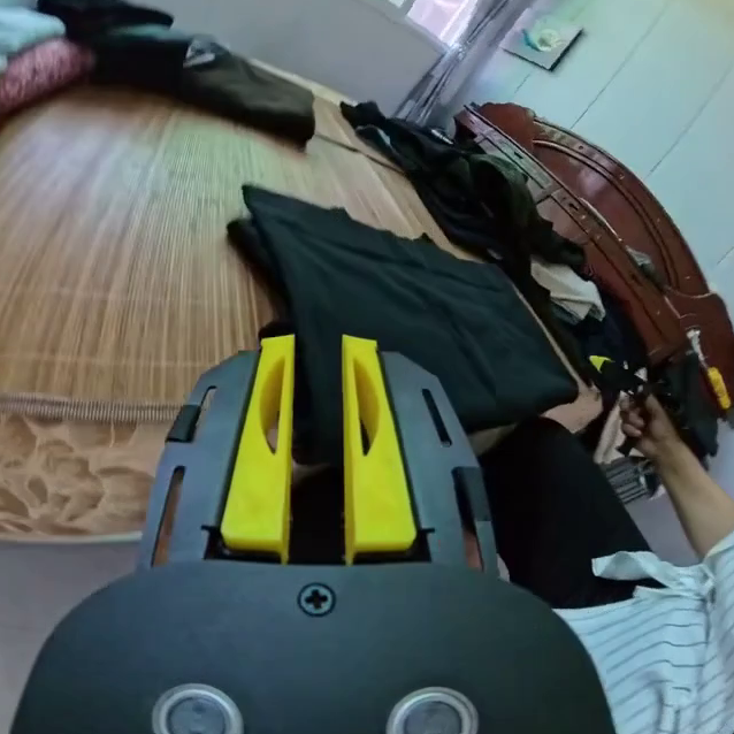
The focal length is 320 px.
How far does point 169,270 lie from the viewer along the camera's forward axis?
0.24 metres

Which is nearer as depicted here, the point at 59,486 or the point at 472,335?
the point at 59,486

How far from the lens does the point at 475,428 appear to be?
13.78 inches

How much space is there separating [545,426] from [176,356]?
1.678 ft

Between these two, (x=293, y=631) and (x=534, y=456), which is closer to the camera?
(x=293, y=631)

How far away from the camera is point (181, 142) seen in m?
0.36

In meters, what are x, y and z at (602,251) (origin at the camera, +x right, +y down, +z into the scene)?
(1.014, -0.461, 1.137)

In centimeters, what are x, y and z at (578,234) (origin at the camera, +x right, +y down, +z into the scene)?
(95.8, -56.2, 121.8)

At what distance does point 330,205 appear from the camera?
0.47m

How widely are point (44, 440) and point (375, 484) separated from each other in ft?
0.72

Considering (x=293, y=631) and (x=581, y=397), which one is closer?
(x=293, y=631)

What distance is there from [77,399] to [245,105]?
2.051ft

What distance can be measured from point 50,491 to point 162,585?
0.22 meters

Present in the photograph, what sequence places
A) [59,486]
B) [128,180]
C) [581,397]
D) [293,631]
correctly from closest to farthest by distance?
1. [293,631]
2. [59,486]
3. [128,180]
4. [581,397]

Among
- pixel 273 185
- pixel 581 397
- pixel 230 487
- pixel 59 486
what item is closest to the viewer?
pixel 230 487

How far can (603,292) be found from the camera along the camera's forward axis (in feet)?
2.96

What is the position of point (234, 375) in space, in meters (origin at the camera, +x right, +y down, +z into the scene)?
(-0.041, 0.003, 0.096)

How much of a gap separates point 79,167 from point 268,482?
0.44 m

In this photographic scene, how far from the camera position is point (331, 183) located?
526mm

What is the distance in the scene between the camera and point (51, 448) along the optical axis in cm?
14.3

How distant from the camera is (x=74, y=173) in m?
0.23

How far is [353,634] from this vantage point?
43mm

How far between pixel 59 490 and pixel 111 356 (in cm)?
10.8
